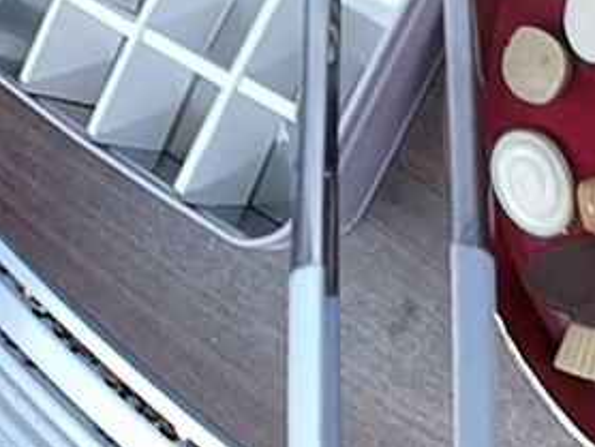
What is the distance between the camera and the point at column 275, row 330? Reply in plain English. Its depth is about 292 mm.
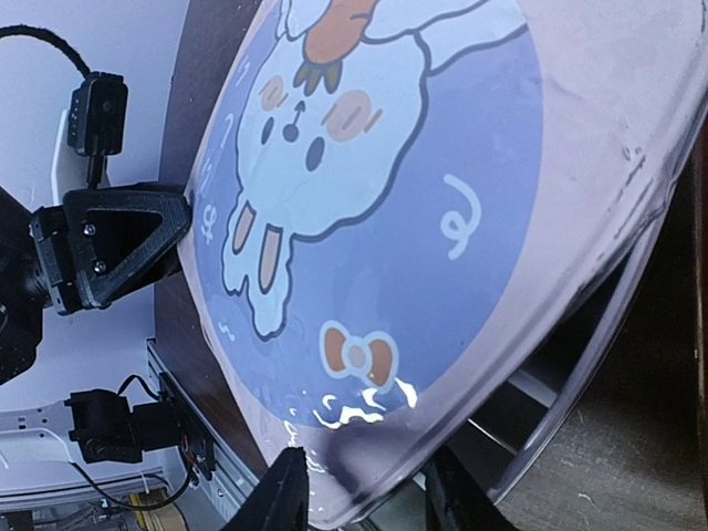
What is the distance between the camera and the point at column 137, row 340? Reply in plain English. Its depth is about 577 mm.
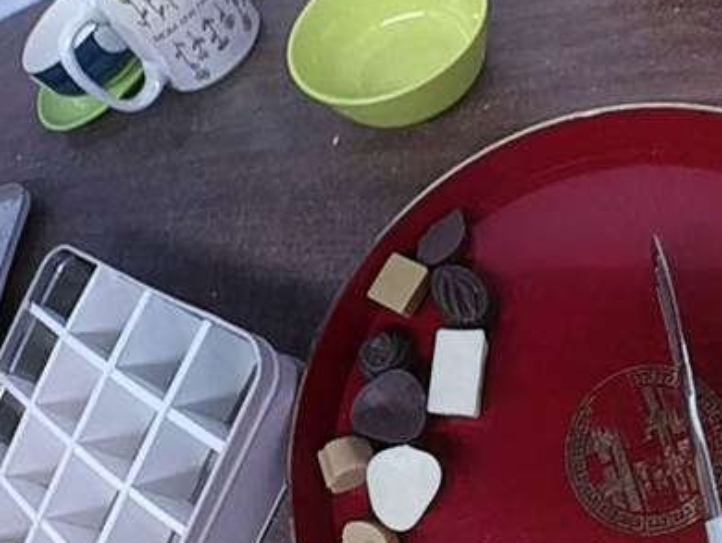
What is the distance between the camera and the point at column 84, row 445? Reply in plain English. Its depth is about 282 mm.
